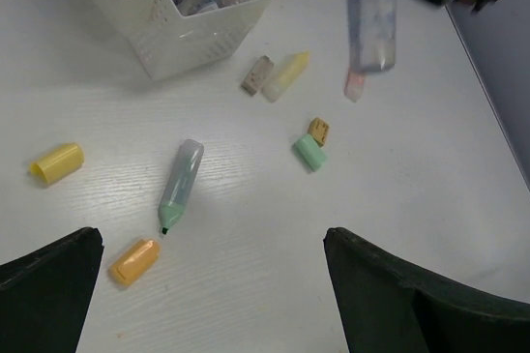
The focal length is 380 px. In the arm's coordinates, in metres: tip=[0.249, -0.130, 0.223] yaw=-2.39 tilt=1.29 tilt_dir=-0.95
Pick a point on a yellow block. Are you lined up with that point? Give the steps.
Yellow block: at (137, 260)
Spot straight below the gripper: (123, 294)
Error right in the picture: about 0.008 m
Error up in the picture: about 0.027 m
Picture right, in the arm's axes = (cos(yaw), sin(yaw)) = (cos(-2.39), sin(-2.39)) = (-0.731, -0.683)
Picture up, in the arm's axes = (-sin(yaw), cos(yaw)) = (0.683, -0.731)
Move = error right * picture right + error up * picture up = 0.008 * (-0.731, -0.683) + 0.027 * (0.683, -0.731) = (0.013, -0.025) m
Goal = tip + move = (0.249, -0.130) + (0.013, -0.025) = (0.262, -0.155) m
Length of the move = sqrt(0.013^2 + (-0.025)^2) = 0.028 m
Lined up (within 0.02 m)? 0.028 >= 0.02, so no
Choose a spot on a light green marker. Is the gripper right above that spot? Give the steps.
Light green marker: at (171, 209)
Spot straight below the gripper: (123, 294)
Error right in the picture: about 0.036 m
Error up in the picture: about 0.080 m
Picture right, in the arm's axes = (cos(yaw), sin(yaw)) = (cos(-2.39), sin(-2.39)) = (-0.731, -0.683)
Picture up, in the arm's axes = (-sin(yaw), cos(yaw)) = (0.683, -0.731)
Move = error right * picture right + error up * picture up = 0.036 * (-0.731, -0.683) + 0.080 * (0.683, -0.731) = (0.028, -0.083) m
Goal = tip + move = (0.249, -0.130) + (0.028, -0.083) = (0.277, -0.213) m
Length of the move = sqrt(0.028^2 + (-0.083)^2) = 0.088 m
Lined up (within 0.02 m)? 0.088 >= 0.02, so no
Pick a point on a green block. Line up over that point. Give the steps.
Green block: at (307, 146)
Spot straight below the gripper: (123, 294)
Error right in the picture: about 0.196 m
Error up in the picture: about 0.177 m
Picture right, in the arm's axes = (cos(yaw), sin(yaw)) = (cos(-2.39), sin(-2.39)) = (-0.731, -0.683)
Picture up, in the arm's axes = (-sin(yaw), cos(yaw)) = (0.683, -0.731)
Move = error right * picture right + error up * picture up = 0.196 * (-0.731, -0.683) + 0.177 * (0.683, -0.731) = (-0.022, -0.263) m
Goal = tip + move = (0.249, -0.130) + (-0.022, -0.263) = (0.227, -0.393) m
Length of the move = sqrt((-0.022)^2 + (-0.263)^2) = 0.264 m
Already lined up (within 0.02 m)? 0.264 >= 0.02, so no
